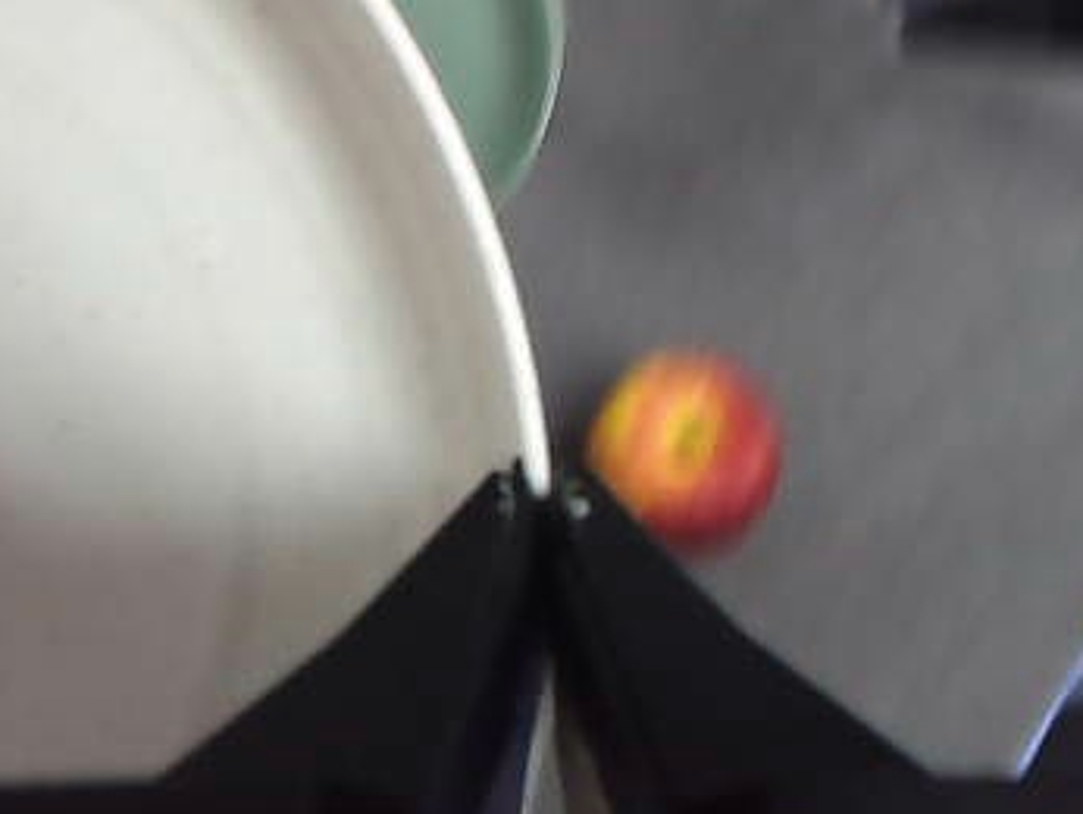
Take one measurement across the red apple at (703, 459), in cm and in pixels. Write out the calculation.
True size ≈ 6.7 cm
Edges: (621, 377), (758, 514)
Size in pixels = √((758 - 621)² + (514 - 377)²) = 194 px
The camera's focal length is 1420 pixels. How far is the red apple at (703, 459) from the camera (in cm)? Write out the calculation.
Distance from the camera = focal length × true size / size in pixels = 1420 × 6.7 / 194 = 49.0 cm
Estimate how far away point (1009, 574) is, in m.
0.558
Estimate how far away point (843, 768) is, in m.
0.080
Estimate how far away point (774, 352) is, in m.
0.607
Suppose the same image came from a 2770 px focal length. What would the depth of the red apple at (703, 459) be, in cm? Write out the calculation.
Distance from the camera = focal length × true size / size in pixels = 2770 × 6.7 / 194 = 95.7 cm
